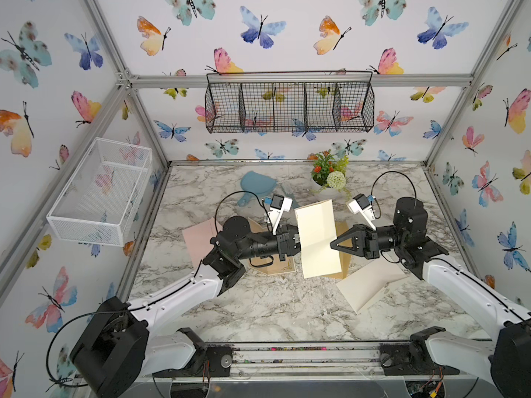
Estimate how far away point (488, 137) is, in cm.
93.2
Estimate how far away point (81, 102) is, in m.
0.789
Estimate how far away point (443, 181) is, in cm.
118.0
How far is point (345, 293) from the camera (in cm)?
87.3
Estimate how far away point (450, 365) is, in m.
0.600
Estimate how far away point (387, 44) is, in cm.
89.0
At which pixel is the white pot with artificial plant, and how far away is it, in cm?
(328, 174), 98.0 cm
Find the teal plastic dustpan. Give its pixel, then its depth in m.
(253, 183), 1.166 m
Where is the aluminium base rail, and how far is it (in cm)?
(261, 362), 76.7 cm
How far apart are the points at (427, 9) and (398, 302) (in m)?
0.883
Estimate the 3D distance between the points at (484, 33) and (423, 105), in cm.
26.6
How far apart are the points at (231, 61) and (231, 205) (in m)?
0.518
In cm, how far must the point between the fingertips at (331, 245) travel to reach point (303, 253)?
7.4
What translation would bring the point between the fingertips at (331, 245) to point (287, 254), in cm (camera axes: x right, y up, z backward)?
-10.7, -1.4, 3.1
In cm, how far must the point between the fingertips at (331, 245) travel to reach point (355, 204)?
11.6
